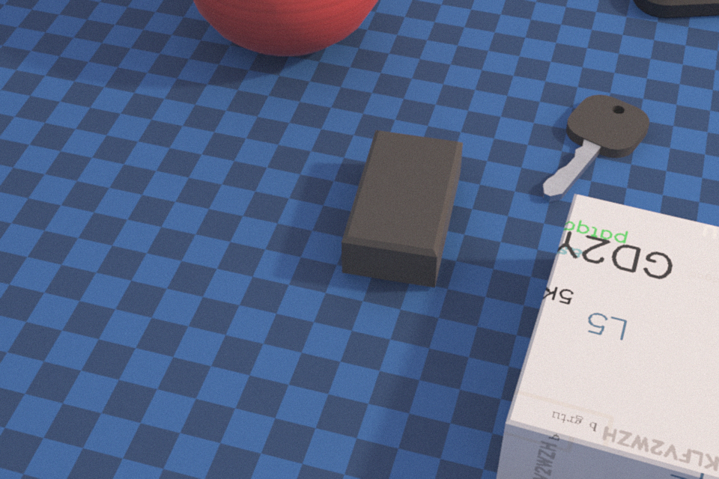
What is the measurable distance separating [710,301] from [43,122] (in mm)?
211

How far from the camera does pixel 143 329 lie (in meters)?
0.304

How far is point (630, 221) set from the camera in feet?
0.965

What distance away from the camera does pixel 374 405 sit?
28.8 cm

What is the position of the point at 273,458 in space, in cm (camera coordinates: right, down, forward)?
(-2.1, 5.3, 27.7)

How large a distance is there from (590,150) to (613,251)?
67 mm

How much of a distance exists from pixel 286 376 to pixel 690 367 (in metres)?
0.101

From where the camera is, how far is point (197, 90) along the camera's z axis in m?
0.371

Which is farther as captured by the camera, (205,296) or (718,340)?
(205,296)

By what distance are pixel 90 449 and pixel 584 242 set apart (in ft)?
0.439

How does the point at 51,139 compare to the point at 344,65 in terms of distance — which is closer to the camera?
the point at 51,139

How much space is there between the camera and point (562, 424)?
252 millimetres

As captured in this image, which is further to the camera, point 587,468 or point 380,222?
point 380,222

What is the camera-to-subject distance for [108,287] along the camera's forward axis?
0.315 m

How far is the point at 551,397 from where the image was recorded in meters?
0.257

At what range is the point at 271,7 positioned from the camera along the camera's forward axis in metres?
0.345

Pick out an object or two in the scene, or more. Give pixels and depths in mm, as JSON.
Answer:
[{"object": "key", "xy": [597, 136], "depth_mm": 350}]

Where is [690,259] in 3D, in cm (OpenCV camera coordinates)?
(8.3, 0.5, 28.5)
